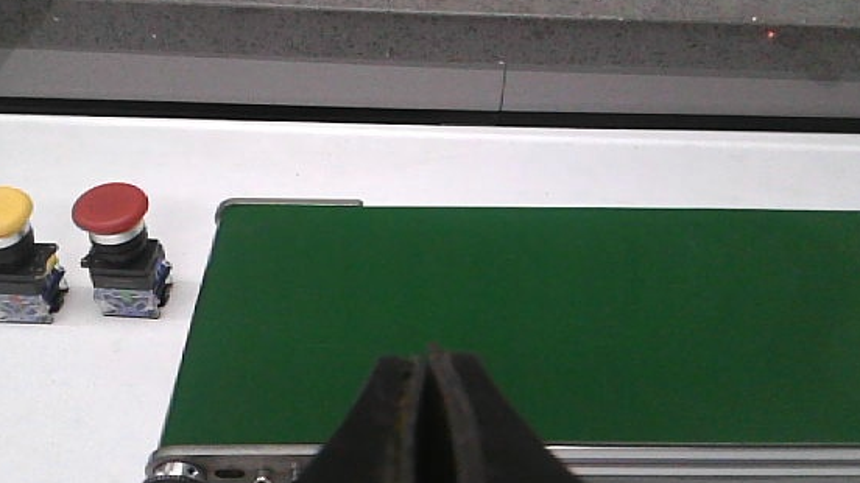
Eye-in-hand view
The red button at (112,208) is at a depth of 405 mm.
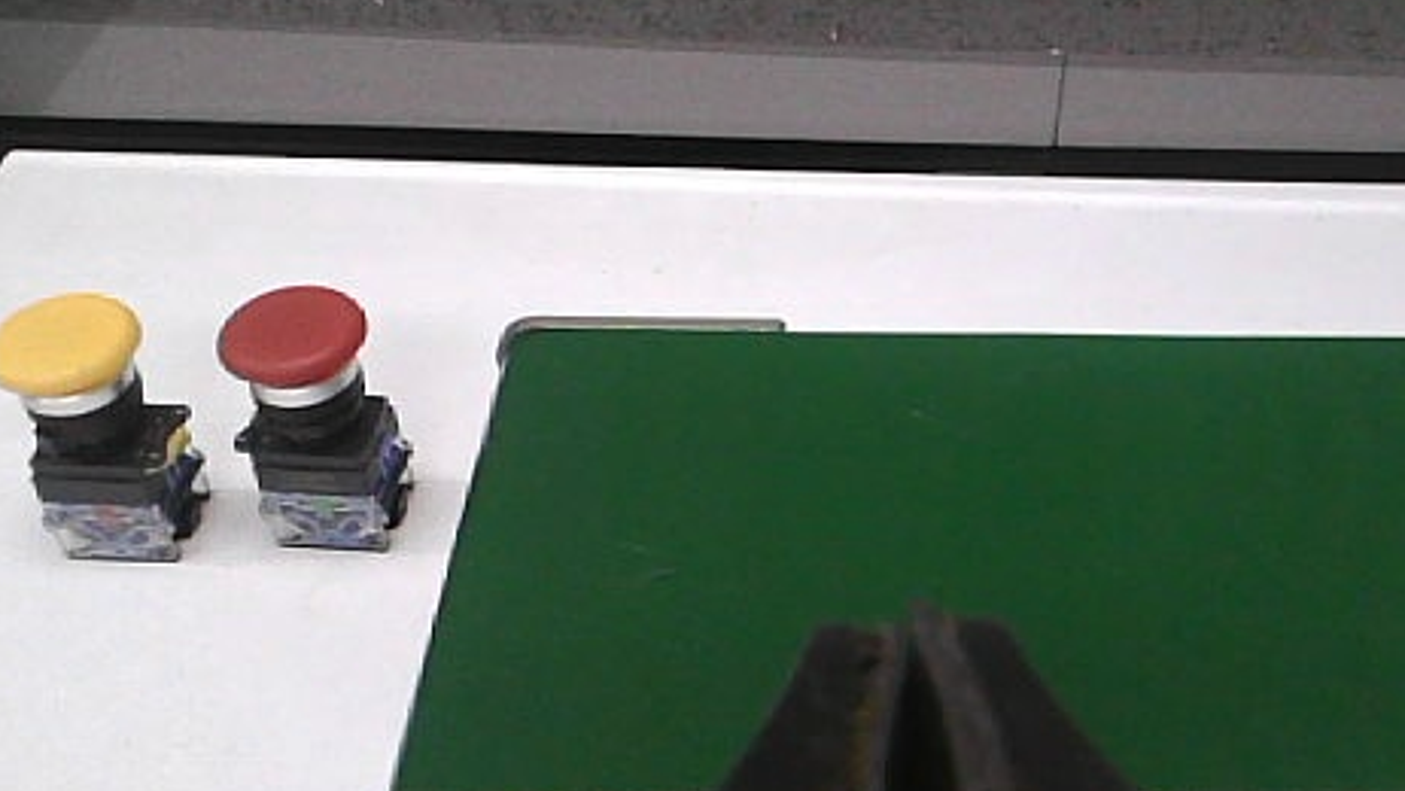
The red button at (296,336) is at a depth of 403 mm.
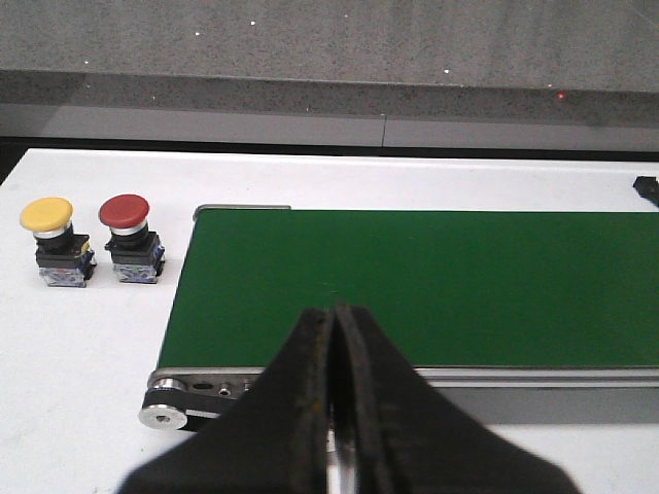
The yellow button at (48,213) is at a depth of 399 mm.
